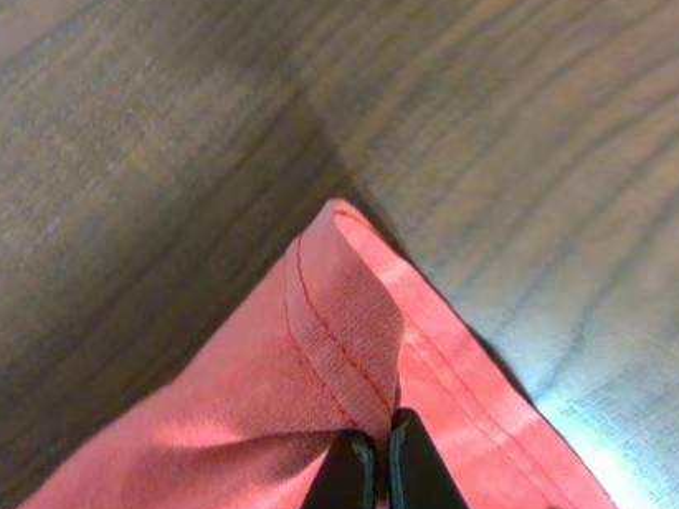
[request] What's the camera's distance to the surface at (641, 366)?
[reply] 6.7 inches, roughly.
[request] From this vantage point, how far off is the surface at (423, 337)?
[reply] The depth is 6.8 inches.
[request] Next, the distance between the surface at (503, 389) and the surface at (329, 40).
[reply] 4.9 inches or so.
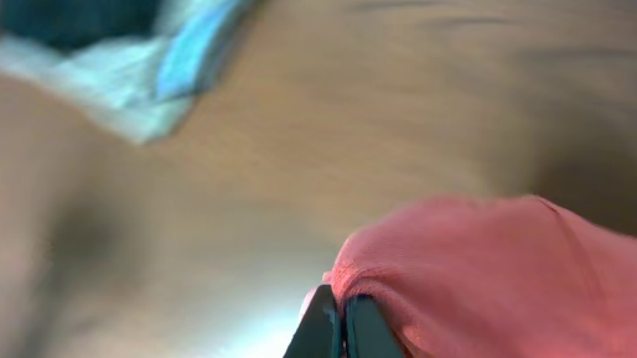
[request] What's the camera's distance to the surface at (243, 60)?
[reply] 19.6 inches, roughly.
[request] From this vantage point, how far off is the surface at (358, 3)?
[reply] The depth is 18.5 inches.
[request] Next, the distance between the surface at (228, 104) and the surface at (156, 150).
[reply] 4.2 inches or so.
